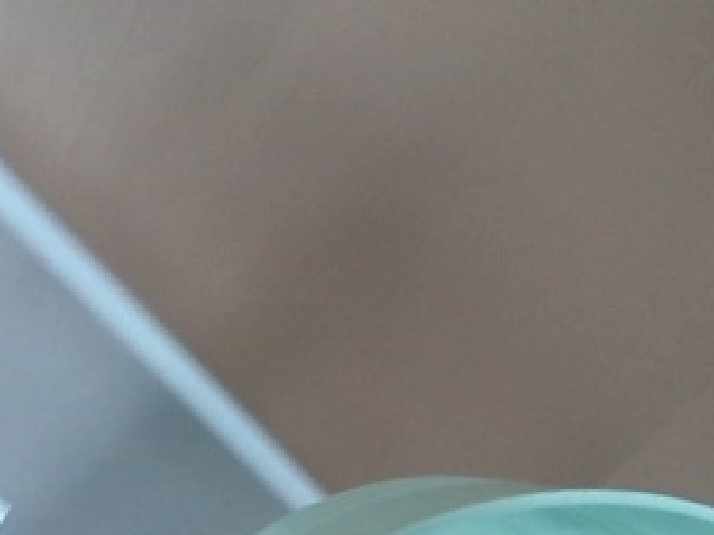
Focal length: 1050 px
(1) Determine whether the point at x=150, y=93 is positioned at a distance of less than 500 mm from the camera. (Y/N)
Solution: Y.
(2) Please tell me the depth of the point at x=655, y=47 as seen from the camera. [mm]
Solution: The z-distance from the camera to the point at x=655, y=47 is 414 mm.
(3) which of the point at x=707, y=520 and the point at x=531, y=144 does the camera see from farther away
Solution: Between the point at x=531, y=144 and the point at x=707, y=520, the one that lies farther from the camera is the point at x=531, y=144.
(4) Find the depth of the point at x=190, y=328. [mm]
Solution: The range from the camera to the point at x=190, y=328 is 390 mm.
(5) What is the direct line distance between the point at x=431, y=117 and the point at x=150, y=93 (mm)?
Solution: The segment joining the point at x=431, y=117 and the point at x=150, y=93 has a length of 102 mm.
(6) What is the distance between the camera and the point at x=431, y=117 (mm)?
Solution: The point at x=431, y=117 appears at a camera distance of 399 mm.
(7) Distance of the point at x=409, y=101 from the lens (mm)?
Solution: Judging by eye, the point at x=409, y=101 is 396 mm from the camera.
